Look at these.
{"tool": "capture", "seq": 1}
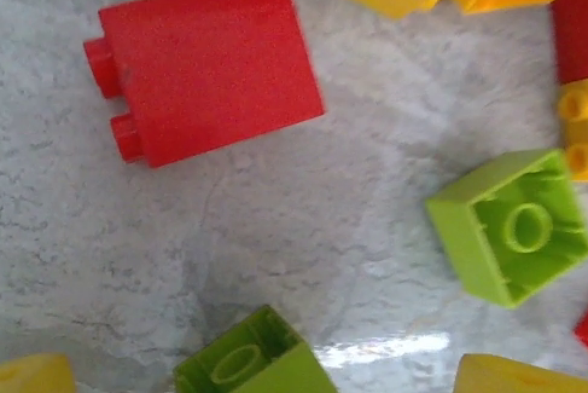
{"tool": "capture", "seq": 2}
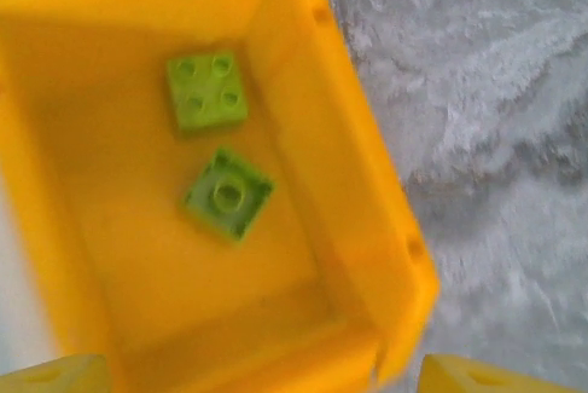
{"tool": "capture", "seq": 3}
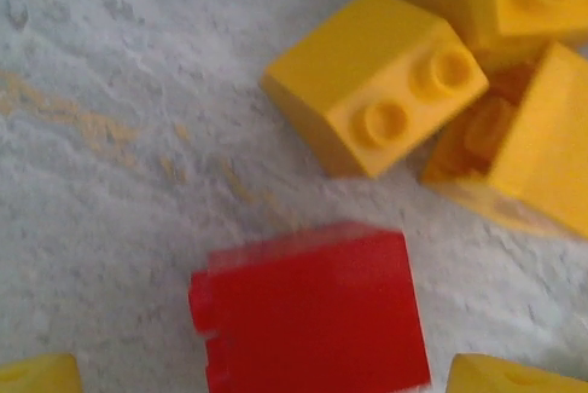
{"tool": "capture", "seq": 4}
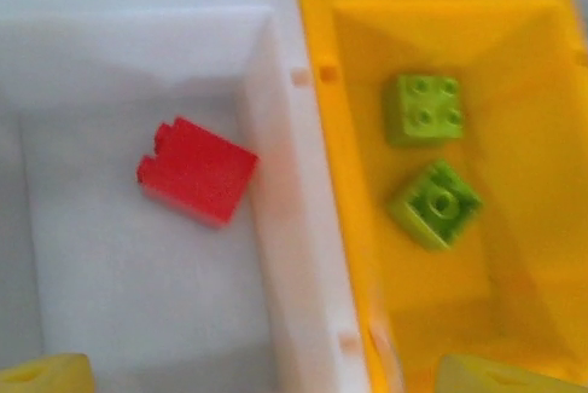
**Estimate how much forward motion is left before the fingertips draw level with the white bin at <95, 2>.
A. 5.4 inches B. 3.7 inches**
B

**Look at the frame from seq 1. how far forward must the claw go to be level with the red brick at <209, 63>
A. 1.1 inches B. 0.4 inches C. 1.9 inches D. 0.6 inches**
A

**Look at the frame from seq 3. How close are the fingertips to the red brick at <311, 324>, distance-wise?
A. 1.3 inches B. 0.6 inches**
B

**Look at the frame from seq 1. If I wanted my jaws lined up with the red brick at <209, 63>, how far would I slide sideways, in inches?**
Left 0.4 inches

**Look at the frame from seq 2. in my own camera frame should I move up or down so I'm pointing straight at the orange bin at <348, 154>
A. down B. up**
B

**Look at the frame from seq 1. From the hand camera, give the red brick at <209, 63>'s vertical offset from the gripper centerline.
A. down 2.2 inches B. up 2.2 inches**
B

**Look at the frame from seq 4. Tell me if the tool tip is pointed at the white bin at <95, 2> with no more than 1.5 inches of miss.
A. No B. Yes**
A

